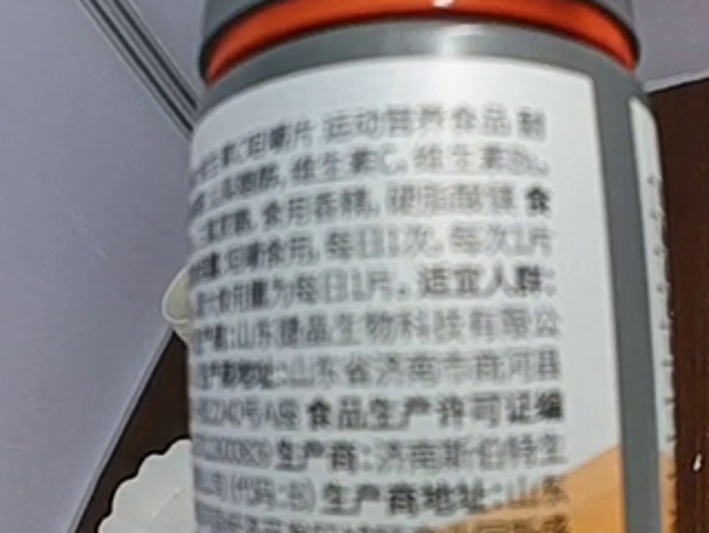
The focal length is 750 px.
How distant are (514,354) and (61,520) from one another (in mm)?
686

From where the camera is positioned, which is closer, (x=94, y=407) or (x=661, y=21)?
(x=661, y=21)

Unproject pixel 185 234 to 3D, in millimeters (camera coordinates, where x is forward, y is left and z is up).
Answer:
(844, 194, 36)

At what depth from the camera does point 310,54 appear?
6.2 cm

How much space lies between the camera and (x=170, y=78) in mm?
830

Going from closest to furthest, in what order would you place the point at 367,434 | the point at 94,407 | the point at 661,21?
the point at 367,434, the point at 661,21, the point at 94,407

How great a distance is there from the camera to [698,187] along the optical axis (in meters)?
0.502

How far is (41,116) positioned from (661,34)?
609mm

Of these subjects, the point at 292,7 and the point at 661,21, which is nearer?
the point at 292,7

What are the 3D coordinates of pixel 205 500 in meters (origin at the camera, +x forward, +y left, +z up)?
(0.067, 0.014, -0.022)

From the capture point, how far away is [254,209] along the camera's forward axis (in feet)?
0.207

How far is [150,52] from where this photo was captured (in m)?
0.811

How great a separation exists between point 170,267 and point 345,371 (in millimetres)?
789

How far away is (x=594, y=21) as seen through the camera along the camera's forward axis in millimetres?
65

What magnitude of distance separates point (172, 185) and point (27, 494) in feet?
1.254

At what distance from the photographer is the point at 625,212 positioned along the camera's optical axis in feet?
0.199

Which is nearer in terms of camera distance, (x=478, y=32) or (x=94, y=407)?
(x=478, y=32)

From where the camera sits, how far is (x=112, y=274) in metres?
0.749

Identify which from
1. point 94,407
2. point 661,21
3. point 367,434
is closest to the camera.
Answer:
point 367,434

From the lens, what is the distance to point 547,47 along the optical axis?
2.36 inches

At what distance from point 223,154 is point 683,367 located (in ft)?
1.334

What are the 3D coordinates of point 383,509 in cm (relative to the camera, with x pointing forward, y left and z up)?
(5.4, -0.2, -1.8)
